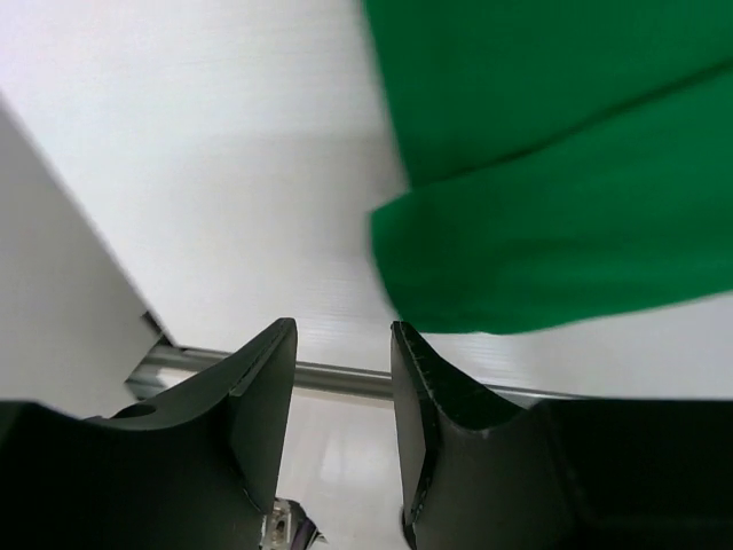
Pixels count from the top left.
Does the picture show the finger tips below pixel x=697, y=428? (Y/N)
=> N
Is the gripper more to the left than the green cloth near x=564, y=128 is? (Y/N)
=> Y
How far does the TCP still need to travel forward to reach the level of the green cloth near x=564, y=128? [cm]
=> 4.3
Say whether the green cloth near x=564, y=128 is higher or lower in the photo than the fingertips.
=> higher
